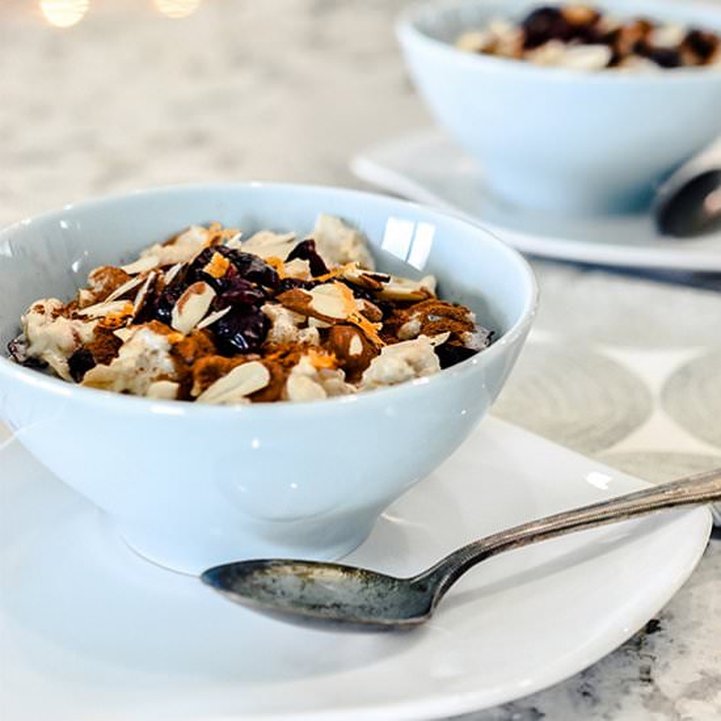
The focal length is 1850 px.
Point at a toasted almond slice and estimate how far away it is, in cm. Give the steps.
Position in the image: (237, 384)
Edges: (198, 401), (268, 370)
Apparent size = √((268 − 198)² + (401 − 370)²) = 77 px
Physical size ≈ 1.7 cm
Depth = focal length × physical size / apparent size = 1850 × 1.7 / 77 = 40.8 cm
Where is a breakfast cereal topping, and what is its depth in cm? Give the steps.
Position in the image: (248, 321)
Edges: (12, 341), (472, 313)
Apparent size = √((472 − 12)² + (341 − 313)²) = 461 px
Physical size ≈ 11.0 cm
Depth = focal length × physical size / apparent size = 1850 × 11.0 / 461 = 44.1 cm
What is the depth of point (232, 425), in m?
0.390
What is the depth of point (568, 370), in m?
0.569
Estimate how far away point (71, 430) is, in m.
0.403
